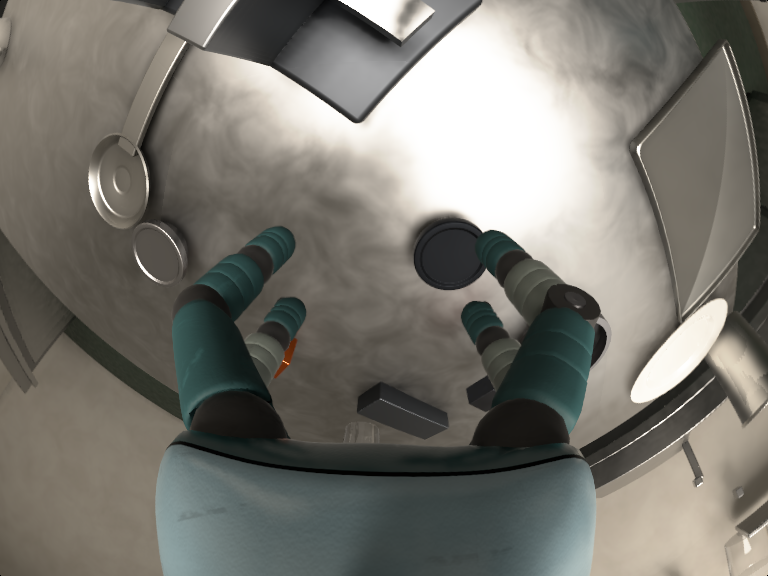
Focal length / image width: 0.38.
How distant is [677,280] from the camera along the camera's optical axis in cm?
25.1

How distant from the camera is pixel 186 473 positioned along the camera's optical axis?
1.06 inches

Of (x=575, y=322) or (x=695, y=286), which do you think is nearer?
(x=575, y=322)

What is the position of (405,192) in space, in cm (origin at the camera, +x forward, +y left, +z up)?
(21.8, -1.7, 7.5)

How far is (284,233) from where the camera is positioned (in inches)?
4.33

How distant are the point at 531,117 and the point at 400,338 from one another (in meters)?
0.248

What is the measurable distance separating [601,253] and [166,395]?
3290 millimetres

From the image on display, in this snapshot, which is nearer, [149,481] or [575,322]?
[575,322]

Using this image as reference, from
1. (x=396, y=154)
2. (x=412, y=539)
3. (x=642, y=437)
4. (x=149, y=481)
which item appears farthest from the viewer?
(x=149, y=481)

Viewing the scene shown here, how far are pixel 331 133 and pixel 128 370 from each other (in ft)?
10.701

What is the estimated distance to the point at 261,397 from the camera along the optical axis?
0.053 meters

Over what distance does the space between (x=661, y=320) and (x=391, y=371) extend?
424 mm

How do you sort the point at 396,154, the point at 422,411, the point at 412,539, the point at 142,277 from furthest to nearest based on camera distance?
the point at 422,411 > the point at 142,277 > the point at 396,154 > the point at 412,539

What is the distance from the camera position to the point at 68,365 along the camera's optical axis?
1708 mm

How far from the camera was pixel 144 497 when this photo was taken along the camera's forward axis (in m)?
1.596

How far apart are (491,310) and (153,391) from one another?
131.89 inches

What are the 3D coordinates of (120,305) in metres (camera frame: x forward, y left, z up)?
(0.295, 0.382, -0.025)

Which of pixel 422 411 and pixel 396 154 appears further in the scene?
pixel 422 411

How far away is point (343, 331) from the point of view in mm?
303

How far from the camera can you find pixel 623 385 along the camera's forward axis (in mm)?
389

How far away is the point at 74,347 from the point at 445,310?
397.3cm

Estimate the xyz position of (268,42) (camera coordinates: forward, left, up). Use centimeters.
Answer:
(11.3, 6.5, 13.9)

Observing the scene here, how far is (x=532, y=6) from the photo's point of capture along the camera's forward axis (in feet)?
0.397
